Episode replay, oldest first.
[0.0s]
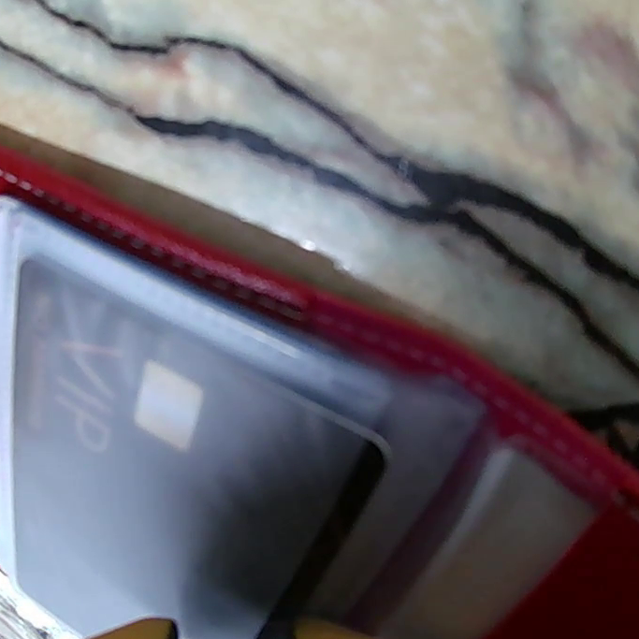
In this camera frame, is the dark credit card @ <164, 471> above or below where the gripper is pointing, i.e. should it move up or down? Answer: Up
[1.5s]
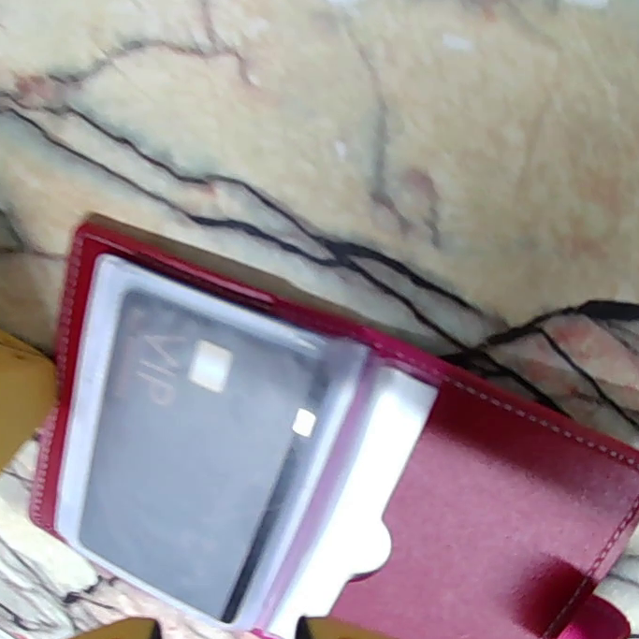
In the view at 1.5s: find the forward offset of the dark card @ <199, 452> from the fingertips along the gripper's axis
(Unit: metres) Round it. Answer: About 0.06m
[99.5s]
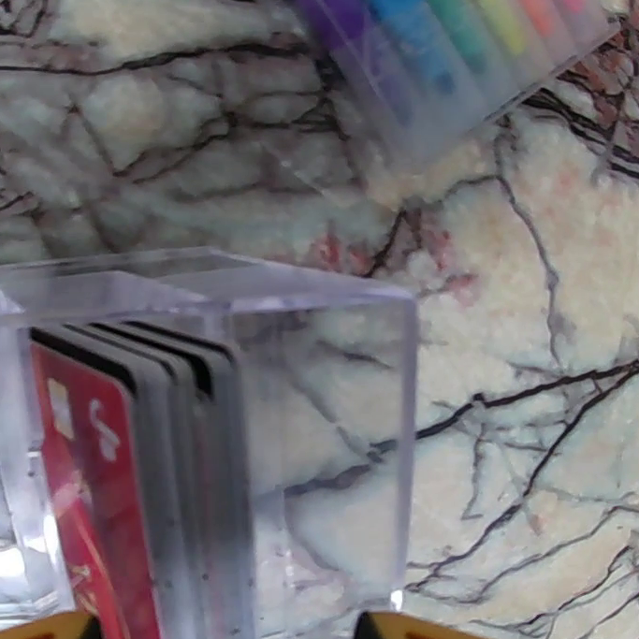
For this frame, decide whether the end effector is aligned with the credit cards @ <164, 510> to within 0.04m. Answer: Yes
